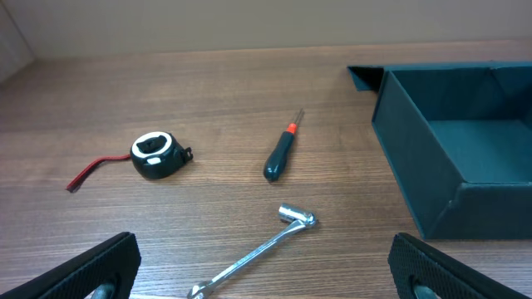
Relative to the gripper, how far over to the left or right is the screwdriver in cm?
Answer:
1.1 centimeters right
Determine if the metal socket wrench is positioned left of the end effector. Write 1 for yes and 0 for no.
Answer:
0
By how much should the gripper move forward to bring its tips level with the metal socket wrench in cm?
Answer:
About 12.5 centimeters
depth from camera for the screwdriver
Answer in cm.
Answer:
About 29.7 centimeters
